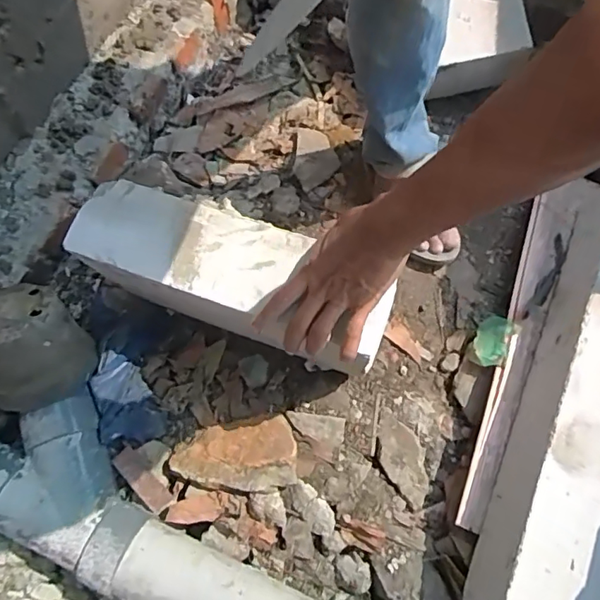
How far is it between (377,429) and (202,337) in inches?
10.73

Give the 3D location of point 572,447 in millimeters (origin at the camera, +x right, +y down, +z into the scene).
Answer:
(306, 166, 582)

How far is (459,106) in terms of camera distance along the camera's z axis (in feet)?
2.793

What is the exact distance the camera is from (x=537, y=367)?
690 millimetres

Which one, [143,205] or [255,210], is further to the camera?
[255,210]

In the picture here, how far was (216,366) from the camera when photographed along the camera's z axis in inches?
28.26

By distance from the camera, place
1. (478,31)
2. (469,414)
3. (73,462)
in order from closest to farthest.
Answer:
(73,462), (469,414), (478,31)

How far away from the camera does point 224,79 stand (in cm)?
91.6

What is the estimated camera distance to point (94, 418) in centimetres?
64.6

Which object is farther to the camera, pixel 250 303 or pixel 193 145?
pixel 193 145

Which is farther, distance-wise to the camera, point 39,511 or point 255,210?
point 255,210

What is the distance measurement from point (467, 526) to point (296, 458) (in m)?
0.224

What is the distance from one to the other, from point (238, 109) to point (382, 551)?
0.717 metres

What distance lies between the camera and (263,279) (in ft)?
1.799

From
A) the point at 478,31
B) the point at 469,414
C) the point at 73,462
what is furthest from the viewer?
the point at 478,31

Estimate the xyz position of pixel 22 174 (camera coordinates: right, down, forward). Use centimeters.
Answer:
(-40.5, -18.4, 75.7)

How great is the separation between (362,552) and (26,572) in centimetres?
42.1

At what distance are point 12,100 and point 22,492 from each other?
20.50 inches

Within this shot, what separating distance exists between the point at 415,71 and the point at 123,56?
0.504 metres

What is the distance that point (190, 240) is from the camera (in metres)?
0.569

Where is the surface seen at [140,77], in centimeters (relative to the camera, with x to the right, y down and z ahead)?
(-25.3, -35.2, 82.0)

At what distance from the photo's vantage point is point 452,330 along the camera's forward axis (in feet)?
2.431

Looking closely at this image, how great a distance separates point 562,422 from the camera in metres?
0.586
